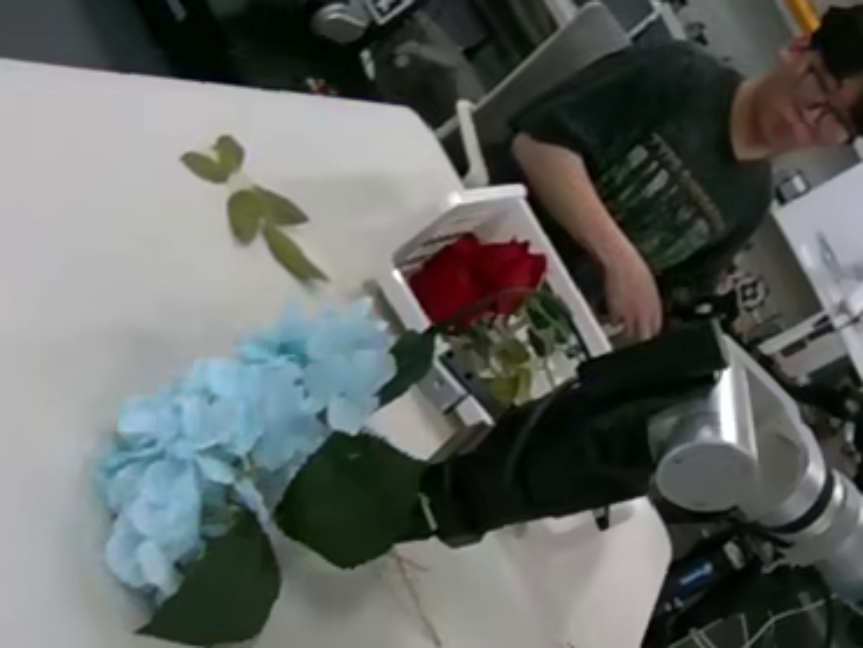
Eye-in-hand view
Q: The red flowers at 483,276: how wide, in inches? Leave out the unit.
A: 5.2
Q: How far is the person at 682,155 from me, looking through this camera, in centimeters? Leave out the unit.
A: 150.0
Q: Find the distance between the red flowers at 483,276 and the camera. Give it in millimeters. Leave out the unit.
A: 944
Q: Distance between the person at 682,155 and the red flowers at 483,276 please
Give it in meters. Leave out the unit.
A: 0.692
